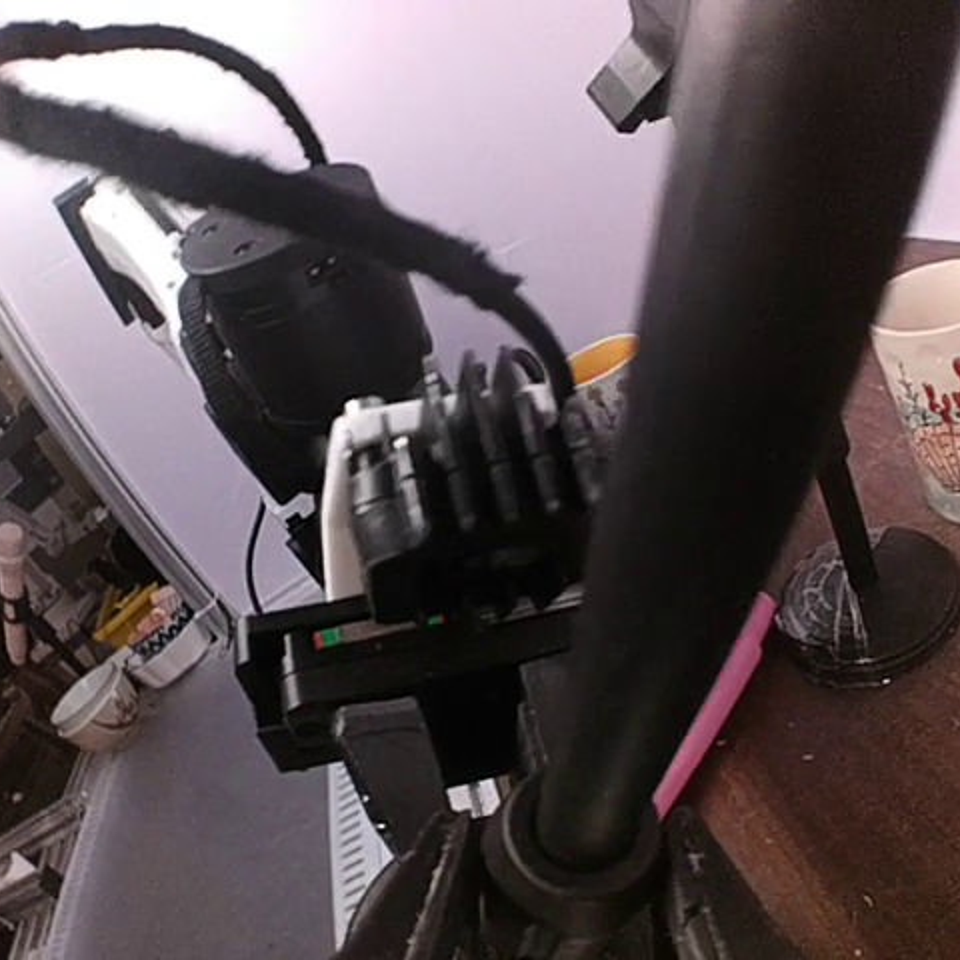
<question>The mug at x=925, y=335 is the target. How far do I shift sideways and vertically to align in m? Count left and down as positive.</question>
<answer>(-0.18, -0.03)</answer>
<question>What advance is still needed to bring the fingertips level with the mug at x=925, y=335 in m?</question>
<answer>0.24</answer>
